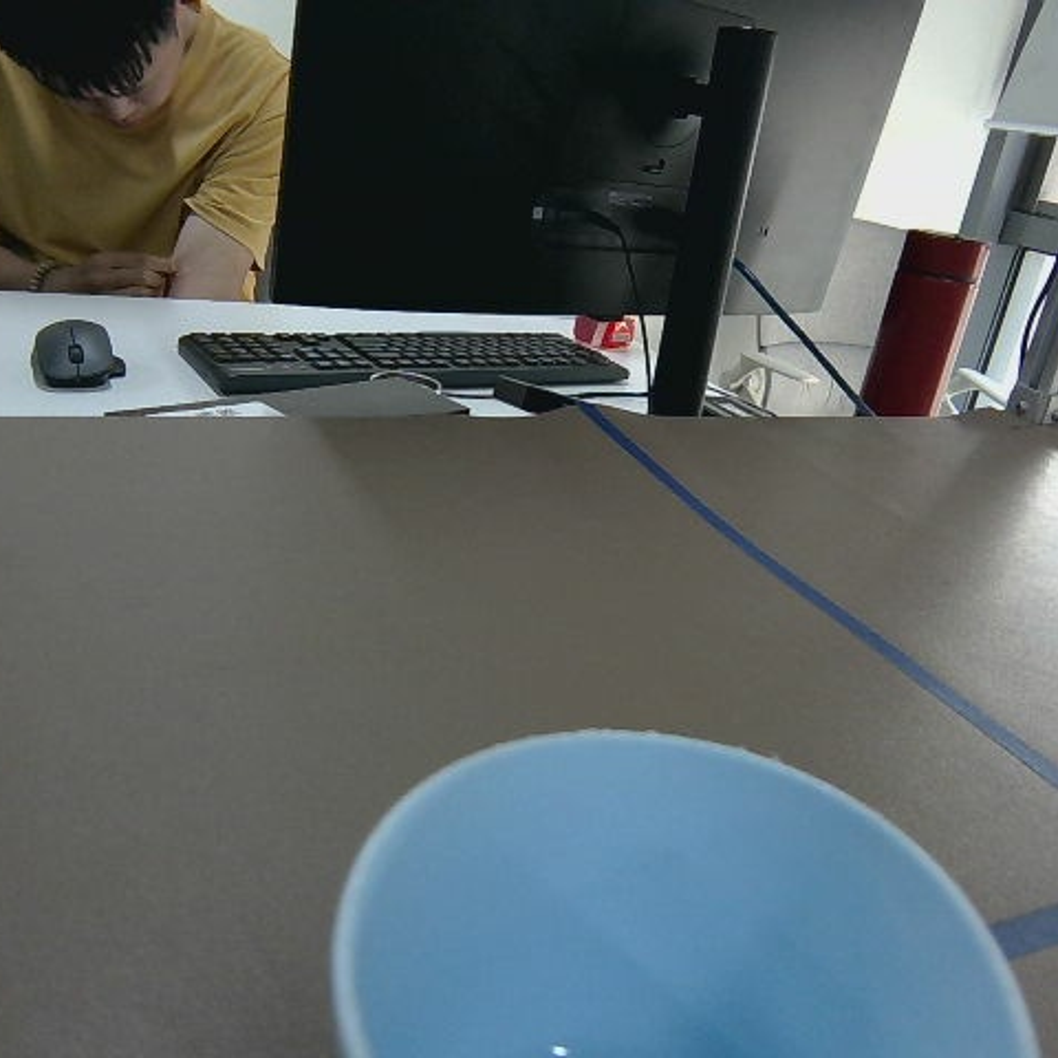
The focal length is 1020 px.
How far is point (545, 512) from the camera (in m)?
0.490
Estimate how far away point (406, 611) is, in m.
0.379
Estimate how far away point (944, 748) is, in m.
0.346
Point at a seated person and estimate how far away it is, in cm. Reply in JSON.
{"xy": [100, 155], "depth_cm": 119.6}
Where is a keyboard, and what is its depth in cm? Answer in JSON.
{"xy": [402, 360], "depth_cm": 96.4}
